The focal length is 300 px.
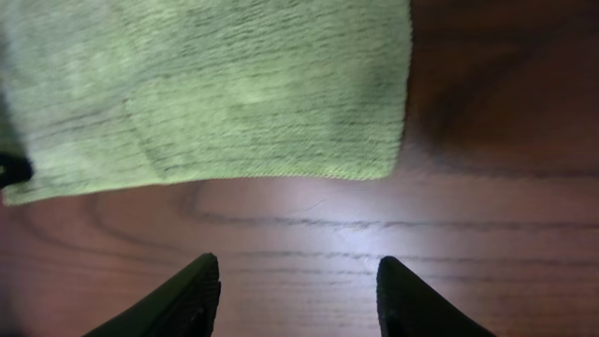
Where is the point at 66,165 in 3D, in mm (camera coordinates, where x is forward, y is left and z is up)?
(219, 168, 1)

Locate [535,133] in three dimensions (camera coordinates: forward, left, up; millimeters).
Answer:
(114, -90, 13)

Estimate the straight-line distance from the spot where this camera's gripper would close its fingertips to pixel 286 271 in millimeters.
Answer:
84

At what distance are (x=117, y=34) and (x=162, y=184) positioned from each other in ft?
0.297

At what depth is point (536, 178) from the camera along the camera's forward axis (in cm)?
11.8

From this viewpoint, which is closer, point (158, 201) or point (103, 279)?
point (158, 201)

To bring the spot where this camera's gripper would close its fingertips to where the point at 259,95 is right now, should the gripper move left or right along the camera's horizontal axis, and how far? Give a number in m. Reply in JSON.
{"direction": "left", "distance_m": 0.018}

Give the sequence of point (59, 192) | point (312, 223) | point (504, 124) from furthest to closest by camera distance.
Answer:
point (59, 192)
point (312, 223)
point (504, 124)

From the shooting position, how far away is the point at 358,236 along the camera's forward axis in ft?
0.498

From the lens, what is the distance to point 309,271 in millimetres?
169

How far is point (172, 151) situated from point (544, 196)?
183 mm

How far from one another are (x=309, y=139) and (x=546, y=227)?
0.344 ft

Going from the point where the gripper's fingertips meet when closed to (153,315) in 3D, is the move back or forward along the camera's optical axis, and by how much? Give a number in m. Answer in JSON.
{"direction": "back", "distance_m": 0.030}

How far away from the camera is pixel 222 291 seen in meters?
0.198

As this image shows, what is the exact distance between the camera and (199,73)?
158mm

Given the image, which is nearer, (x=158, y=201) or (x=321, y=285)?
(x=321, y=285)

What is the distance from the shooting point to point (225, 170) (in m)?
0.170

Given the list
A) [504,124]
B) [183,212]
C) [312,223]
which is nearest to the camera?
[504,124]

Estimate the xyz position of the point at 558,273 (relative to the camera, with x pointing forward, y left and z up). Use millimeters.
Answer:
(124, -108, -44)

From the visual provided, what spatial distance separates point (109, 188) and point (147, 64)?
9.6 centimetres

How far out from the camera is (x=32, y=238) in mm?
269

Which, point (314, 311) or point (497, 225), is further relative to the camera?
point (314, 311)

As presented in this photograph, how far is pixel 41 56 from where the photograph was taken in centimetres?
19.6

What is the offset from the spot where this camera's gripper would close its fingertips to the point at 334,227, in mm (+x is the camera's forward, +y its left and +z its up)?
(61, -20, 4)

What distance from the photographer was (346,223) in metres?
0.152

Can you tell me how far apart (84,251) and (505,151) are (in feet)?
0.964

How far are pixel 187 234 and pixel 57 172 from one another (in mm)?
120
